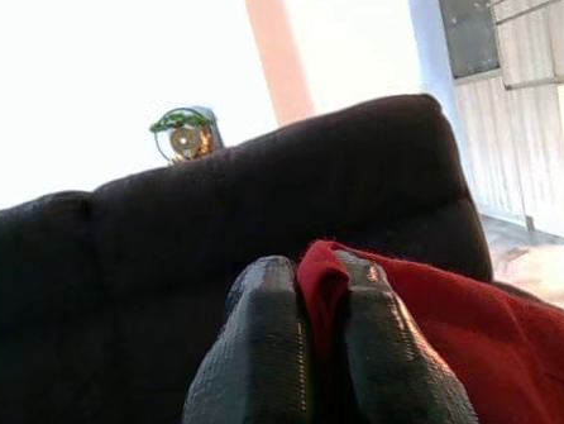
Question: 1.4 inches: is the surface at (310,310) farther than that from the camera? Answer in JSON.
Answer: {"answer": true}

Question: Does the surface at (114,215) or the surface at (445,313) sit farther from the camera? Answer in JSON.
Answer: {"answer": "surface at (114,215)"}

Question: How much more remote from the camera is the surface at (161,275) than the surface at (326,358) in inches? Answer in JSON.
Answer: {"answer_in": 29.6}

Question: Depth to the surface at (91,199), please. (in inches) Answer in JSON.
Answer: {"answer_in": 33.3}

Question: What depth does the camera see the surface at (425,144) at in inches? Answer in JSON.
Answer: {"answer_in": 34.6}

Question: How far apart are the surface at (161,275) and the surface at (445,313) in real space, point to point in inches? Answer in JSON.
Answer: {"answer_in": 30.0}

